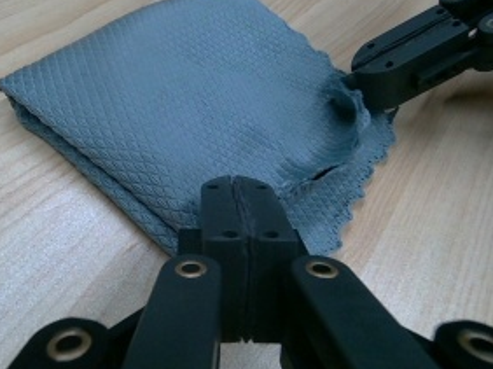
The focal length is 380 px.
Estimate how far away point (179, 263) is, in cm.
7.3
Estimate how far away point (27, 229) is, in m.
0.11
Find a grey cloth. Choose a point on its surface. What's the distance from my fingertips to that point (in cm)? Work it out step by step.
Where the fingertips would meet: pixel (228, 212), depth ≈ 11.4 cm
Grey cloth: pixel (194, 95), depth ≈ 13.7 cm
Forward = object depth − fingertip depth = 13.7 − 11.4 = 2.3 cm
Right of the fingertips ≈ -1.0 cm
Down from the fingertips ≈ -4.1 cm
Distance = √(forward² + right² + down²) = √(2.3² + (-1.0)² + (-4.1)²) = 4.8 cm
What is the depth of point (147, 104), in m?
0.12
